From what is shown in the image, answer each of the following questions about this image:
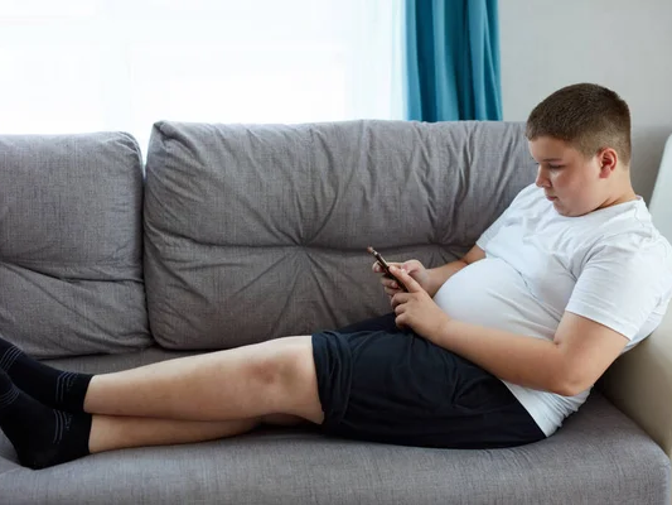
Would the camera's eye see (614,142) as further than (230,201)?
No

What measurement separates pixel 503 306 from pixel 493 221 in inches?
15.4

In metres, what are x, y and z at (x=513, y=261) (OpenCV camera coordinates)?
(0.39, 0.02, 1.90)

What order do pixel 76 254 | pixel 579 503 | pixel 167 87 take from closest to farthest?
pixel 579 503 → pixel 76 254 → pixel 167 87

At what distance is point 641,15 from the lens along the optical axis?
261cm

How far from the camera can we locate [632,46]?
2630mm

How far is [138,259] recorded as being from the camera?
6.88ft

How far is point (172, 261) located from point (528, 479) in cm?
96

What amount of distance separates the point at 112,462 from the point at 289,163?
2.71ft

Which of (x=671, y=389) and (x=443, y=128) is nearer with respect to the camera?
(x=671, y=389)

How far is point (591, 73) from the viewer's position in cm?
264

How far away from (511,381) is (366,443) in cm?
30

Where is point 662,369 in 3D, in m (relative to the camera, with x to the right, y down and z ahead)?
(0.63, 0.23, 1.66)

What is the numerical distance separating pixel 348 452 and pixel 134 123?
1304 millimetres

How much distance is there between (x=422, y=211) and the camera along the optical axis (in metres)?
2.10

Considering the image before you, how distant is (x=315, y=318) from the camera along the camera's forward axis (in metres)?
2.08

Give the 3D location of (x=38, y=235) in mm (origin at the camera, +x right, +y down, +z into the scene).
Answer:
(-684, -39, 1999)

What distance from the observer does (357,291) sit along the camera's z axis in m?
2.08

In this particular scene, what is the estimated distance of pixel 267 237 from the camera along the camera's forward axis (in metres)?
2.06

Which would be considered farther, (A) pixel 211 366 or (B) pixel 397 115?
(B) pixel 397 115

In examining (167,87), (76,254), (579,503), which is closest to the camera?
(579,503)

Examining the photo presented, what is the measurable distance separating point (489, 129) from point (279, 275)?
2.13 ft

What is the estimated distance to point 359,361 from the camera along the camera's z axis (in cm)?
169
